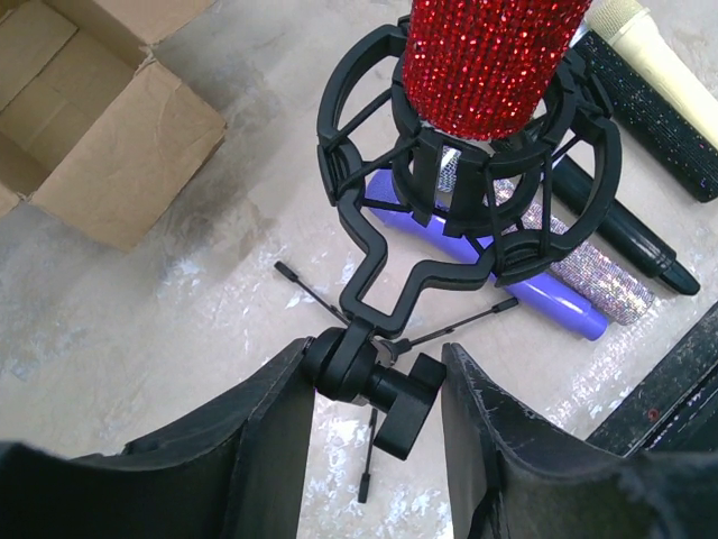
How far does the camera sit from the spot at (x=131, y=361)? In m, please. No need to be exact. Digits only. 0.44
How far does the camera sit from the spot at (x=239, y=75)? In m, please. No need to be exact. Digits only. 0.47
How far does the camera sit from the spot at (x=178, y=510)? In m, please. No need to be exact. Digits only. 0.05
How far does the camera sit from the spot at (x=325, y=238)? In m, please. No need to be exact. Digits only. 0.44
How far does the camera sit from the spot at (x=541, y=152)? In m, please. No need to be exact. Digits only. 0.14
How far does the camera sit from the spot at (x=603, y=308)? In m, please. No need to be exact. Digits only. 0.39
